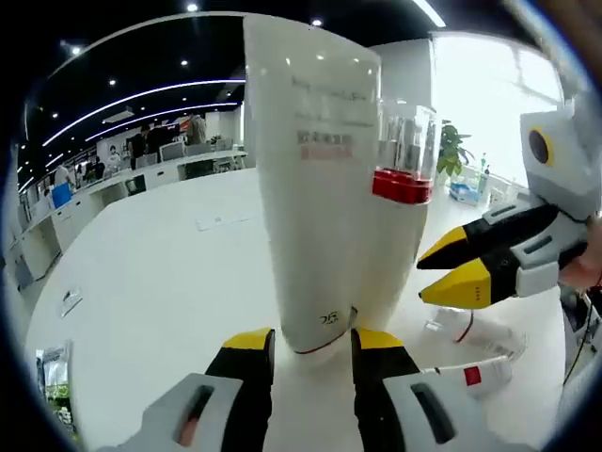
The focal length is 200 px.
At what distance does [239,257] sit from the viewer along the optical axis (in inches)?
9.70

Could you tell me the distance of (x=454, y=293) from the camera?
93mm

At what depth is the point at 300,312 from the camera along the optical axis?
0.270 ft

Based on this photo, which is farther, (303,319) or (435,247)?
(435,247)

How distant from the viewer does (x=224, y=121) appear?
150.37 inches

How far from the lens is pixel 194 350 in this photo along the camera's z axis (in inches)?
4.87

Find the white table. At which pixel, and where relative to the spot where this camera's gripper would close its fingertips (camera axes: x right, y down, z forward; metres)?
(160,282), offset (-0.180, 0.006, 0.063)

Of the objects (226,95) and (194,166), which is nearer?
(194,166)

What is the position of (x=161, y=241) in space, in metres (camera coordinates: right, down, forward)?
(-0.253, 0.008, 0.269)

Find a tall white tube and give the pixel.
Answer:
[311, 179]

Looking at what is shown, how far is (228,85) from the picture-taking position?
3.300 meters

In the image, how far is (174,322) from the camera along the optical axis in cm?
14.4

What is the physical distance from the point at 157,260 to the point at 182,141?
3.082m

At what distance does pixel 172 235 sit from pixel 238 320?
0.232 meters

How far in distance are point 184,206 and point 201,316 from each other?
1.181ft

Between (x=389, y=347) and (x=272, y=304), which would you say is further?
(x=272, y=304)

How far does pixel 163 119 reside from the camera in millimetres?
2990

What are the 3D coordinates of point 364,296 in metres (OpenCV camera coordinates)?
(0.035, 0.038, 0.118)

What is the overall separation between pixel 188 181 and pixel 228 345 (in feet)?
2.652
